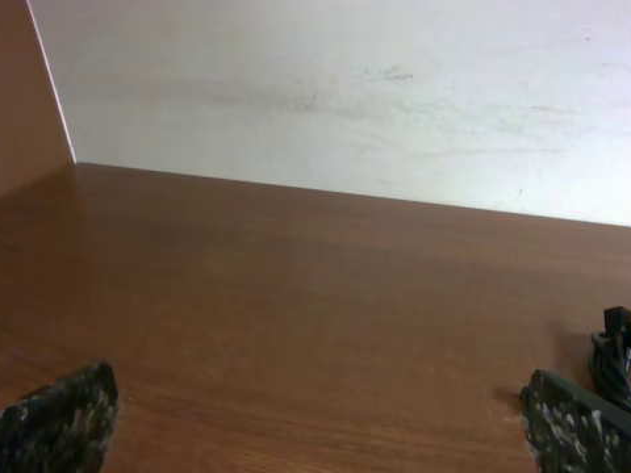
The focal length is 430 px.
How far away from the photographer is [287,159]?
0.638m

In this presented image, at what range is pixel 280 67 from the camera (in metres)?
0.576

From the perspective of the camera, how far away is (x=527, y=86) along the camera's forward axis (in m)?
0.514

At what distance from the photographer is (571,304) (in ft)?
1.344

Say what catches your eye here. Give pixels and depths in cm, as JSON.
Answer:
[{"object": "white wall", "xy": [435, 91], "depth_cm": 54.2}]

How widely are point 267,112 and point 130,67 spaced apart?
21.3 cm

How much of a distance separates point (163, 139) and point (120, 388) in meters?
0.452

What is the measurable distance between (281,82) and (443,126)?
227mm

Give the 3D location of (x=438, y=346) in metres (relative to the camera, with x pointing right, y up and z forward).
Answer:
(0.104, -0.093, 0.357)

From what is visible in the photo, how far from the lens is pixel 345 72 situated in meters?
0.559

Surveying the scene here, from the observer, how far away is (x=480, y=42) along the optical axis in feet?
1.657

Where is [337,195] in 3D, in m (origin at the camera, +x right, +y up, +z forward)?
(0.032, 0.061, 0.629)

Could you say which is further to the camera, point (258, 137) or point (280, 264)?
point (258, 137)

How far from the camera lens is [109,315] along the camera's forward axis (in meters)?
0.386

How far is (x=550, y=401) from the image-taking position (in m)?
0.085

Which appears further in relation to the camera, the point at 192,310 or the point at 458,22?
the point at 458,22

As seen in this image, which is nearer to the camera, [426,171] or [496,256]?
[496,256]

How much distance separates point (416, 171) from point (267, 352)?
0.361 meters
